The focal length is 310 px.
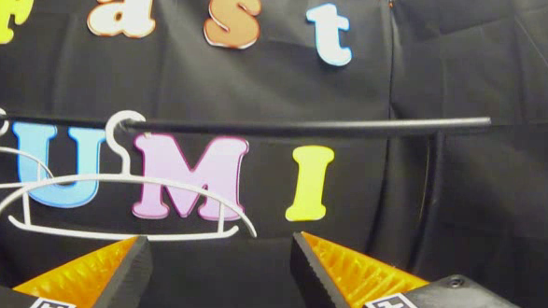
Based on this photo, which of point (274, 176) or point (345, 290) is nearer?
point (345, 290)

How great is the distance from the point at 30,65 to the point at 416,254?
1.083 m

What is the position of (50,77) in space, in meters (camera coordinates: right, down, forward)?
(-0.683, -0.246, 0.702)

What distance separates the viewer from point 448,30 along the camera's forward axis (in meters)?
0.935

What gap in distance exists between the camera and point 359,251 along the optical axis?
1137 mm

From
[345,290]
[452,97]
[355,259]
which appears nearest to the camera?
[345,290]

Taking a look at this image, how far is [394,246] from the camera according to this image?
107.7cm

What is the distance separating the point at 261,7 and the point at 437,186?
3.075 feet

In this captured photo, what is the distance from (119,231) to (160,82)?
0.552m

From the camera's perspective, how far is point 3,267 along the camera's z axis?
26.53 inches

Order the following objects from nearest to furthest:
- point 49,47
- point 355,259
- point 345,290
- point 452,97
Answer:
point 345,290, point 355,259, point 49,47, point 452,97

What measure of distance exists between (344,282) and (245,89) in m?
0.887

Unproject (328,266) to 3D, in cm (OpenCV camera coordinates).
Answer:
(2.7, 6.0, 13.0)

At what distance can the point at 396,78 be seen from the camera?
1.168 metres

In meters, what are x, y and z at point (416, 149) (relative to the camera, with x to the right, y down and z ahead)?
(0.559, 0.005, 1.076)

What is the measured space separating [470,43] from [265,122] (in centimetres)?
100.5

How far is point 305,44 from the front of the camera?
1007mm

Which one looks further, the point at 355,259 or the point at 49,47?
the point at 49,47

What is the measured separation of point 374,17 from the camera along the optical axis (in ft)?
3.774

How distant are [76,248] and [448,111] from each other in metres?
1.385

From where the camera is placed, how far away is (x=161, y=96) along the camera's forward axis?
84.4cm

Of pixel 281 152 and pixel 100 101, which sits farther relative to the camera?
pixel 281 152

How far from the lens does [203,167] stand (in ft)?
2.973
